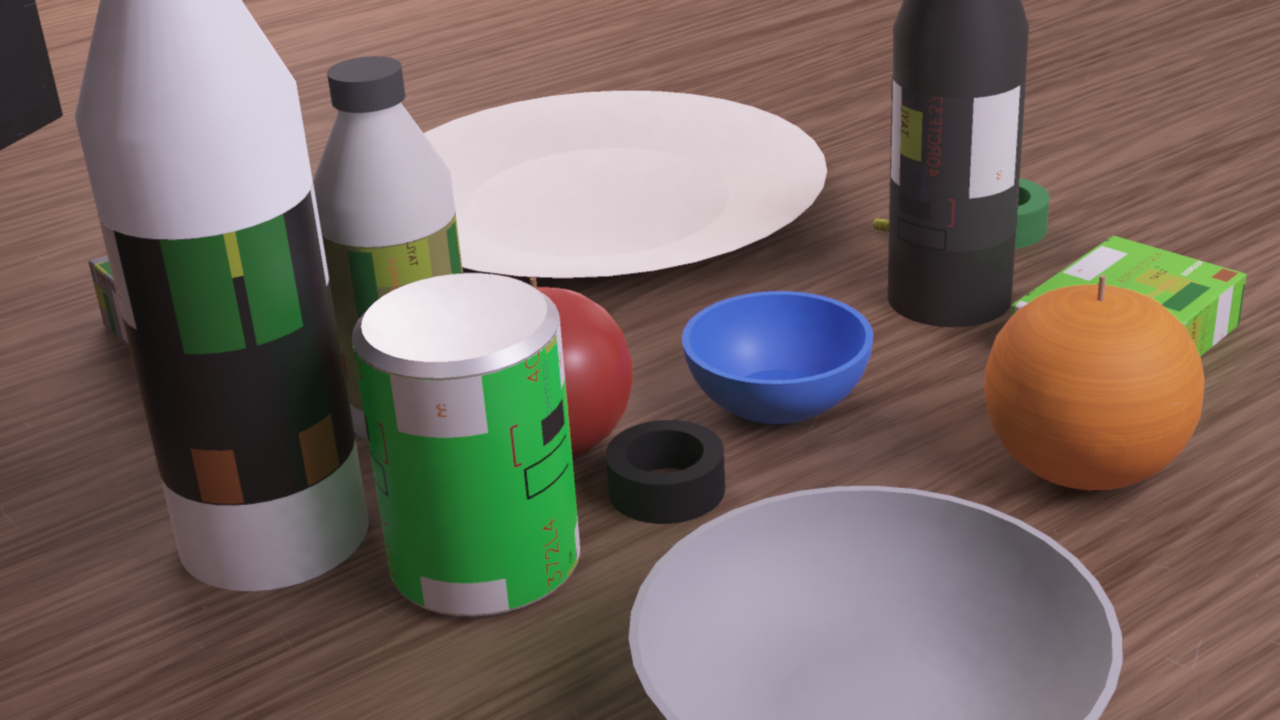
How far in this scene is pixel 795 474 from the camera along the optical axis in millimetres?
687

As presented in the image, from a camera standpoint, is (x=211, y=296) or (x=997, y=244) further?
(x=997, y=244)

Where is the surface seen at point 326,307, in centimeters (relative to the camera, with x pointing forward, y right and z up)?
(61.4, -11.6, 1.9)

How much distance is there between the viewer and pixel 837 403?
28.01 inches

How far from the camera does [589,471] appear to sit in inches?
27.45

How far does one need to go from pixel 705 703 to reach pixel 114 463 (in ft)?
1.024

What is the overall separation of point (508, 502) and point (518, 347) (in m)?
0.059

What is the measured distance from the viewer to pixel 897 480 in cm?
67.9

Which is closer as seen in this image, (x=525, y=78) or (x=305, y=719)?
(x=305, y=719)

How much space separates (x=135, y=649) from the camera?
0.611 metres

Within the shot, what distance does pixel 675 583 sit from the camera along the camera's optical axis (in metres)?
0.575

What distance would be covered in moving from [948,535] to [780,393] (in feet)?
0.384

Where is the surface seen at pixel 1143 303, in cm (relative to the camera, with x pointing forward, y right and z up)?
(64.1, 19.5, 2.2)

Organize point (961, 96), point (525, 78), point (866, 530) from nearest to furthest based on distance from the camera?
point (866, 530) → point (961, 96) → point (525, 78)

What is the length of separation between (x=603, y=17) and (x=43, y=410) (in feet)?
1.926

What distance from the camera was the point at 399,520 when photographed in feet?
1.971

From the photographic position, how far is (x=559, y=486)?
607mm

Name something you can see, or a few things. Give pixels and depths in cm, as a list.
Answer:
- plate [621,181]: 94.9 cm
- bowl [777,352]: 75.7 cm
